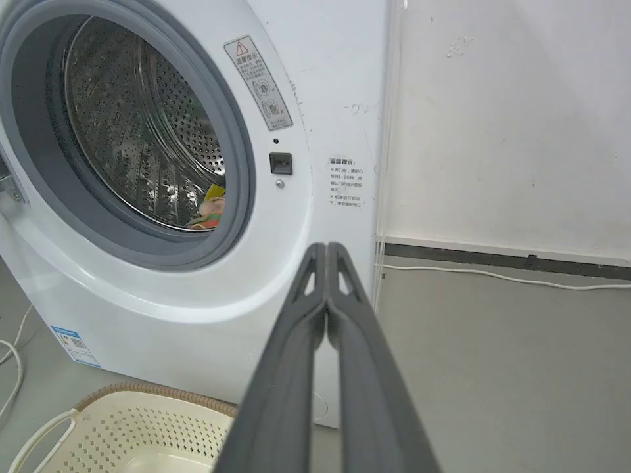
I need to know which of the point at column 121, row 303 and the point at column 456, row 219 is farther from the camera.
the point at column 456, row 219
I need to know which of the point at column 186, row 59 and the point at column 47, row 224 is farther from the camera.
the point at column 47, row 224
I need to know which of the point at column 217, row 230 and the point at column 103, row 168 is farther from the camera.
the point at column 103, row 168
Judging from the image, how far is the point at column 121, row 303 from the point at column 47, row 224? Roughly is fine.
16 centimetres
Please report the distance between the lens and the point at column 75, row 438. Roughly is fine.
45 centimetres
